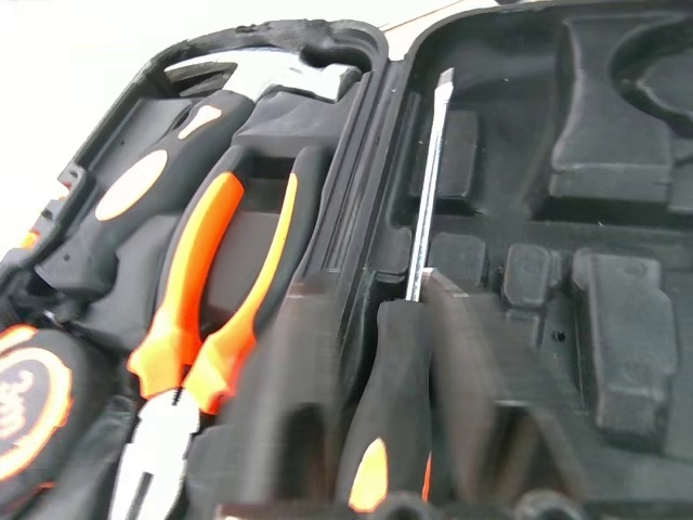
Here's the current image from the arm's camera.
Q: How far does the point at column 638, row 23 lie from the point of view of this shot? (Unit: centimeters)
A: approximately 16.1 cm
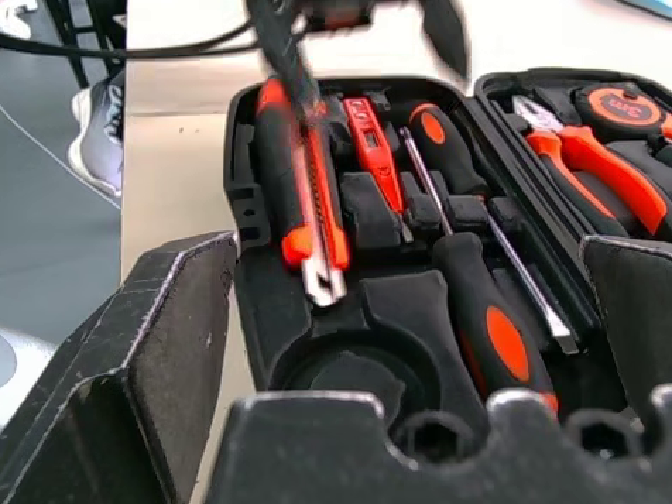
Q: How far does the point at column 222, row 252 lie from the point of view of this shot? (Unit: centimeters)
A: approximately 9.7 cm
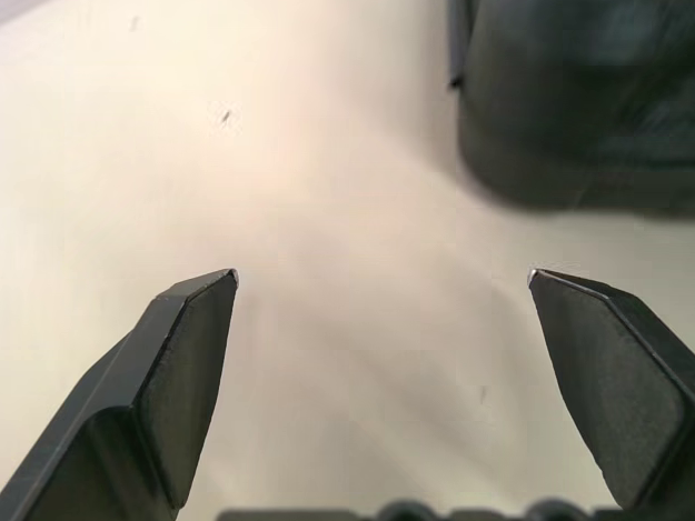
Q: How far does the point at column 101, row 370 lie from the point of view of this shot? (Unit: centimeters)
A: approximately 6.3 cm
